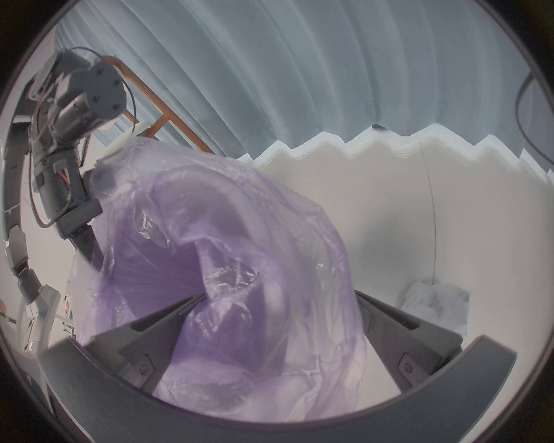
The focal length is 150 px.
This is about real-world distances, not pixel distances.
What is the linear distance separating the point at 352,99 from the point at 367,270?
1.350 feet

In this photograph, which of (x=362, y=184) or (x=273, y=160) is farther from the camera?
(x=273, y=160)

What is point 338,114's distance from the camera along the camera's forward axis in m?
0.334

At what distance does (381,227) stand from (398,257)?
6.5 centimetres

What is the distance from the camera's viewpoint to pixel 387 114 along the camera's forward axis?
0.294 m

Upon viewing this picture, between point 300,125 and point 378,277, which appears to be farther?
point 300,125

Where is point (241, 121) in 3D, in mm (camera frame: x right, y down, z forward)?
(-134, -382, 495)

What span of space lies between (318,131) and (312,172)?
0.653ft

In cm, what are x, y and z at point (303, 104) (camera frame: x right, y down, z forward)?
(8.9, -38.1, 40.7)

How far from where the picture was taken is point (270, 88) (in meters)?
0.354

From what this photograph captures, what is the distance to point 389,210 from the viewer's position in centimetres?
25.8

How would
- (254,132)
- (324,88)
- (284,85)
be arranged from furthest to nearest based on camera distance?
1. (254,132)
2. (284,85)
3. (324,88)

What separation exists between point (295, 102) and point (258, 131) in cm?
20.2

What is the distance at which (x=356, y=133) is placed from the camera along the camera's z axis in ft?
1.224

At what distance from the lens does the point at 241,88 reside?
0.418m

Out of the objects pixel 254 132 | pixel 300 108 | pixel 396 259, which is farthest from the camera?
pixel 254 132

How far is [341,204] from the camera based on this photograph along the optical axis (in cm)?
32.3

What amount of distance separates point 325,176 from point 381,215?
0.188 meters

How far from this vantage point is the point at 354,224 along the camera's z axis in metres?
0.284

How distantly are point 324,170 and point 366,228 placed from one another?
0.706ft

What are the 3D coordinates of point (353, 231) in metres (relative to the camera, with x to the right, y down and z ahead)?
(0.153, 0.019, 0.278)

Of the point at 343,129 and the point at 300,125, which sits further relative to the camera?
the point at 300,125

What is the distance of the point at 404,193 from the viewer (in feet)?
0.840
